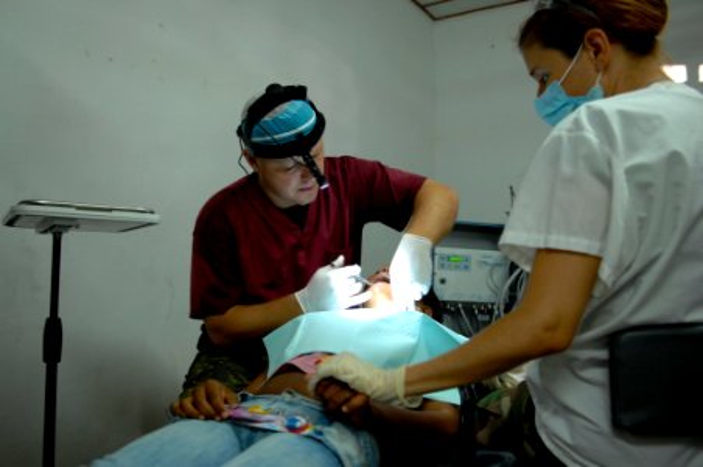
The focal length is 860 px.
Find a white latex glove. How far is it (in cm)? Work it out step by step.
Pixel: (366, 379)
Edge pixels: (319, 365), (422, 397)
Size in the image = sqrt((422 - 319)^2 + (397 - 365)^2) = 108 px
Real size ≈ 17.7 cm
Distance from the camera = focal length * real size / size in the image = 860 * 17.7 / 108 = 140.9 cm
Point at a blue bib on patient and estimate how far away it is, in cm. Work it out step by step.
Pixel: (366, 340)
Edge pixels: (269, 333), (462, 343)
Size in the image = sqrt((462 - 269)^2 + (343 - 333)^2) = 193 px
Real size ≈ 39.0 cm
Distance from the camera = focal length * real size / size in the image = 860 * 39.0 / 193 = 173.8 cm
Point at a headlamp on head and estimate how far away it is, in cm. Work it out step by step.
Pixel: (283, 126)
Edge pixels: (254, 100), (327, 182)
Size in the image = sqrt((327 - 254)^2 + (182 - 100)^2) = 110 px
Real size ≈ 23.0 cm
Distance from the camera = focal length * real size / size in the image = 860 * 23.0 / 110 = 179.8 cm
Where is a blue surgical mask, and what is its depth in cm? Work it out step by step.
Pixel: (562, 100)
Edge pixels: (537, 114), (599, 73)
Size in the image = sqrt((599 - 537)^2 + (114 - 73)^2) = 74 px
Real size ≈ 12.9 cm
Distance from the camera = focal length * real size / size in the image = 860 * 12.9 / 74 = 149.9 cm
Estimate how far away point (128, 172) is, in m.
2.154
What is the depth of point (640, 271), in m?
1.254
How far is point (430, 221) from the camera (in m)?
1.925
